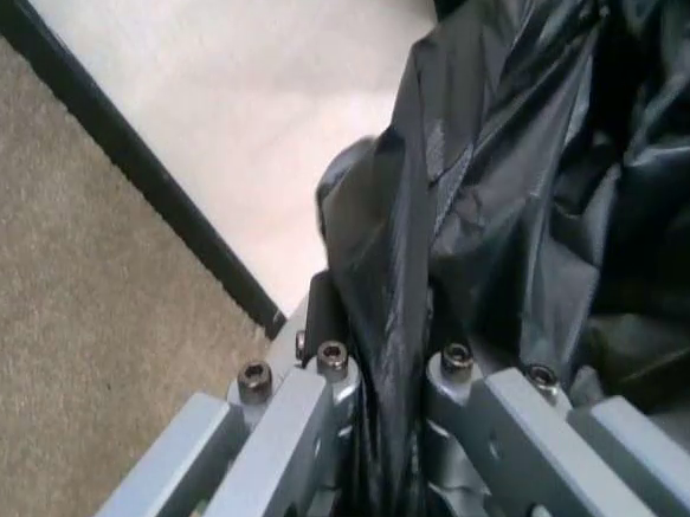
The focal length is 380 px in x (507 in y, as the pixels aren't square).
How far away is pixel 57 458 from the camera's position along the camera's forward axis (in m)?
0.37

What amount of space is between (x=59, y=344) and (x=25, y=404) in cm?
5.0

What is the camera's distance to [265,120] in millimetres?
418

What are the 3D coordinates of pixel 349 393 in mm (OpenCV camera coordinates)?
(1, 24, 88)

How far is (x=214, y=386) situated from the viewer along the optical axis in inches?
21.89

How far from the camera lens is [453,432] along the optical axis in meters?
0.09

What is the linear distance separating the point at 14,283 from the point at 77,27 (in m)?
0.20

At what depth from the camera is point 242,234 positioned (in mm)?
530

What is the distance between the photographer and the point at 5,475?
331mm

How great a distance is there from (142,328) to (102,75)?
0.733 feet

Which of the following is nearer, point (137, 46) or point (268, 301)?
point (137, 46)

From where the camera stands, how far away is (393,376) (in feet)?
0.29

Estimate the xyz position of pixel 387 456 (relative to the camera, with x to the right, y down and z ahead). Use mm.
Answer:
(10, 34, 87)

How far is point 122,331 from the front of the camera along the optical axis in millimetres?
446

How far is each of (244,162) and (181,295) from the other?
17.8cm

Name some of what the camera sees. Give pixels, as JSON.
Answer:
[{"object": "garbage bag", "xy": [518, 180]}]

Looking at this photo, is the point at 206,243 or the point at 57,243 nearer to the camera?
the point at 57,243

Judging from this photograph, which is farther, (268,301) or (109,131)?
(268,301)
